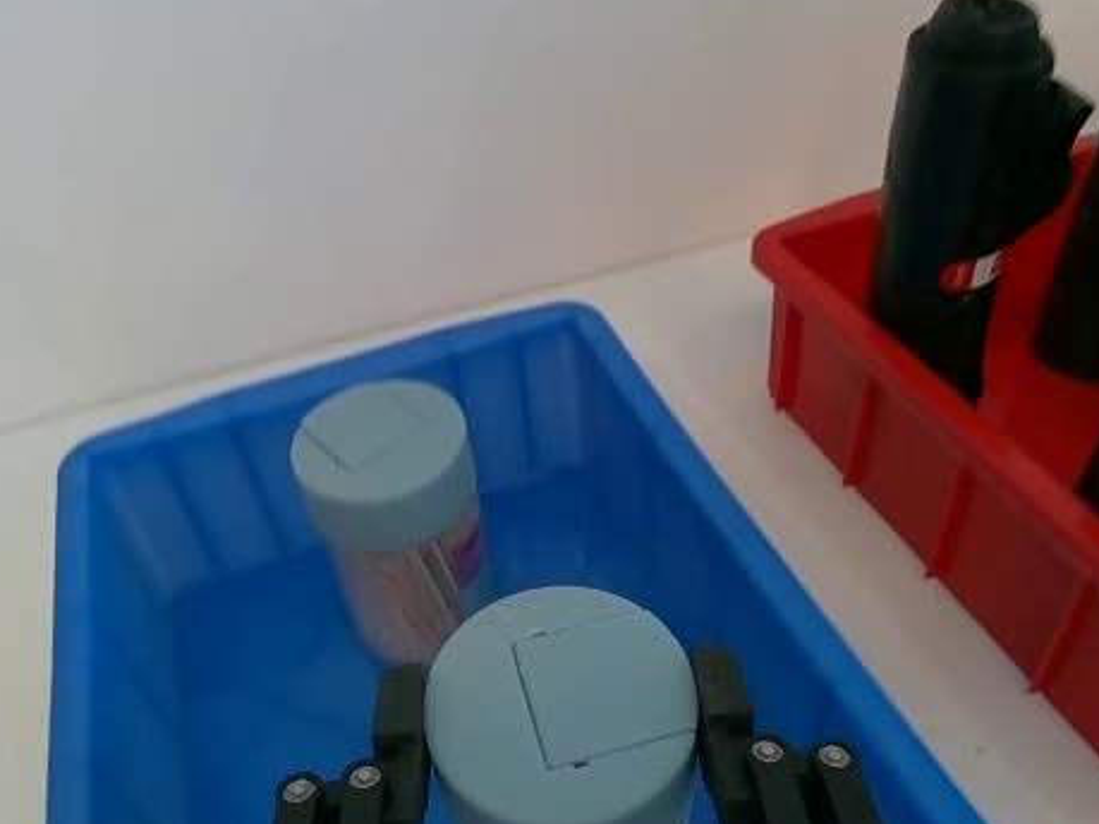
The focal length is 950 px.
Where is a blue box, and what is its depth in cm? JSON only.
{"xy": [216, 674], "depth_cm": 29.8}
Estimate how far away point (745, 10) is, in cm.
39.5
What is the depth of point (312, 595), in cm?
31.8
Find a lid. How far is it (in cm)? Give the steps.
Pixel: (381, 456)
Edges: (303, 492), (467, 438)
Span in the image = sqrt((467 - 303)^2 + (492 - 438)^2) = 173 px
True span: about 4.5 cm
Depth = focal length * true span / span in the image = 950 * 4.5 / 173 = 24.7 cm
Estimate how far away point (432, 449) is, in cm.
25.3
